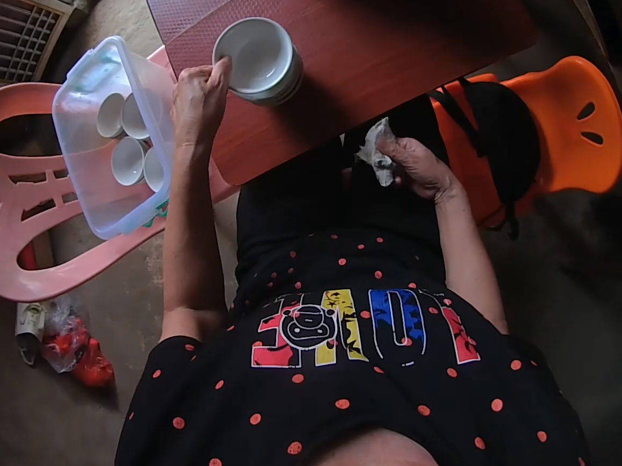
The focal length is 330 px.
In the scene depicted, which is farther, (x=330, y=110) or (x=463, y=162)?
(x=463, y=162)

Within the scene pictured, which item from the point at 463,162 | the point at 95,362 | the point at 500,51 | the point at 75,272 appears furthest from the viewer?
the point at 95,362

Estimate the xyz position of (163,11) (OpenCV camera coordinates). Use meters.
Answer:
(-0.272, -0.394, 0.453)

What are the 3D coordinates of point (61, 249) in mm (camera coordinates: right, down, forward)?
(-1143, 110, 1194)

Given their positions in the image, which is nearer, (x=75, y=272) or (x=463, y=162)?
(x=75, y=272)

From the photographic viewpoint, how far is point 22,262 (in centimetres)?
101.7

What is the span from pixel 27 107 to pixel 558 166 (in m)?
1.194

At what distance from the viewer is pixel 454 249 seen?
42.7cm

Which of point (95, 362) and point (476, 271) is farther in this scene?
point (95, 362)

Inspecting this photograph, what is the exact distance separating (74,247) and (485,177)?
1562 mm

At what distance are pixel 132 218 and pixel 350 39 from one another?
0.452m

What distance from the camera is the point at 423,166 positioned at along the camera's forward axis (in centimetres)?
42.8

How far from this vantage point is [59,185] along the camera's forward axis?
54.2 cm

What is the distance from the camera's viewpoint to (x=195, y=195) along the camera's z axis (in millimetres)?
348

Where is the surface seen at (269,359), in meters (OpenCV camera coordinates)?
(-0.034, 0.106, 0.258)

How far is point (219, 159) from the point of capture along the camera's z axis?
1.647 ft

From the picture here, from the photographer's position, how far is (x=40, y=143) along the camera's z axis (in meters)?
1.062

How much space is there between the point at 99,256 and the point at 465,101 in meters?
0.833

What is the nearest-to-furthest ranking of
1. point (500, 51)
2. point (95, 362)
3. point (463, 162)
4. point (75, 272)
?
point (500, 51) → point (75, 272) → point (463, 162) → point (95, 362)

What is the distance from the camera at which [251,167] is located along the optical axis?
0.500 meters

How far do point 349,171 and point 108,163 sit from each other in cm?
48.8

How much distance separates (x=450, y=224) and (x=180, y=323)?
0.370 m

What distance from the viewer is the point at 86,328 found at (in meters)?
1.270
